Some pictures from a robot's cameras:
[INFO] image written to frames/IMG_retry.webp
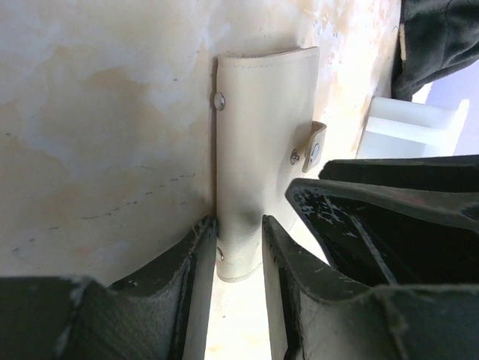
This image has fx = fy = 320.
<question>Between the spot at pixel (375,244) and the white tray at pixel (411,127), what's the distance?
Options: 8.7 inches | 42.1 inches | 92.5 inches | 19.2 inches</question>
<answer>8.7 inches</answer>
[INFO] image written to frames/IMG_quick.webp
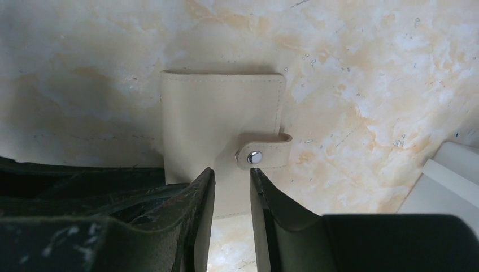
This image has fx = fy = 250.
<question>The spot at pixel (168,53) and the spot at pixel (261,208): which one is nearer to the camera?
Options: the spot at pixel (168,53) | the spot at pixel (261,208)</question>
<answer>the spot at pixel (261,208)</answer>
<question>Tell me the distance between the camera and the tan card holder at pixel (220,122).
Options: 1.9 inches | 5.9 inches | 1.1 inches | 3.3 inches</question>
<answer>5.9 inches</answer>
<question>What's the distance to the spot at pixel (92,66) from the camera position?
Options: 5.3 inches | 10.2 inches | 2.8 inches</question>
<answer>5.3 inches</answer>
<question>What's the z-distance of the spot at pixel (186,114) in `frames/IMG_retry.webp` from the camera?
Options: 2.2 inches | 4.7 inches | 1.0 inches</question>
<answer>4.7 inches</answer>
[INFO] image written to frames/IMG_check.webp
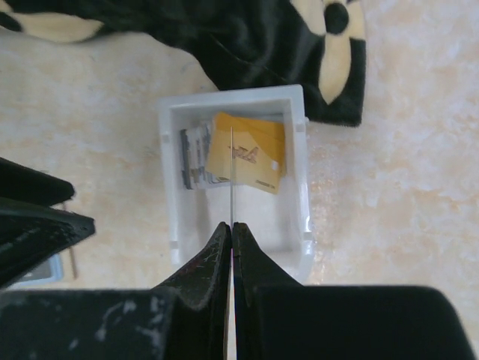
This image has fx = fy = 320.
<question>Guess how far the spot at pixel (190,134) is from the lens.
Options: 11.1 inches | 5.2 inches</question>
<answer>11.1 inches</answer>
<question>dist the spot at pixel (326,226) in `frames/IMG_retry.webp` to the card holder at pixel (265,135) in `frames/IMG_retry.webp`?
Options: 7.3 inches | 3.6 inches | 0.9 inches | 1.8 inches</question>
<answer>1.8 inches</answer>
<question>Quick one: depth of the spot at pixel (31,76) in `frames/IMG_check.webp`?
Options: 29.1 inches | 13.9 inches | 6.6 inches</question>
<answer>13.9 inches</answer>
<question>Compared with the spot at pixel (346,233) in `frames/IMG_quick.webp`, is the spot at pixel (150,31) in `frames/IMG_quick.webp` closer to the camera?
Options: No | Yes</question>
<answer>No</answer>
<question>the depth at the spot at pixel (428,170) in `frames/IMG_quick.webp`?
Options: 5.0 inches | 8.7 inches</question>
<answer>8.7 inches</answer>
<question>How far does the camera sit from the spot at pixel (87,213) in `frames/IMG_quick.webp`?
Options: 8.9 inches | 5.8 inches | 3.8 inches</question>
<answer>3.8 inches</answer>
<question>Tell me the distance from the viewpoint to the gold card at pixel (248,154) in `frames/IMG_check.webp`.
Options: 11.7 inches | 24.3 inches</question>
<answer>11.7 inches</answer>
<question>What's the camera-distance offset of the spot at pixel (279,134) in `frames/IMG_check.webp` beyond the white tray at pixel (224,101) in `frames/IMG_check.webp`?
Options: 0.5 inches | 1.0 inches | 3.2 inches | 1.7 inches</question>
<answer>1.7 inches</answer>
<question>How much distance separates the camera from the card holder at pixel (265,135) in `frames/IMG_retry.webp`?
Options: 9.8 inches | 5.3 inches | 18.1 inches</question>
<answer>5.3 inches</answer>
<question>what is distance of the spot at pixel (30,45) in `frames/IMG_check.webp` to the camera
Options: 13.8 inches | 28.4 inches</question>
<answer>13.8 inches</answer>
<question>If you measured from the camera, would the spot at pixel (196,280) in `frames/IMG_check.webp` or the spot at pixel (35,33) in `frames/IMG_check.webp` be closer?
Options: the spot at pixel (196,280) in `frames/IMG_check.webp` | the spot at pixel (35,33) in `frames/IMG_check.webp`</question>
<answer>the spot at pixel (196,280) in `frames/IMG_check.webp`</answer>
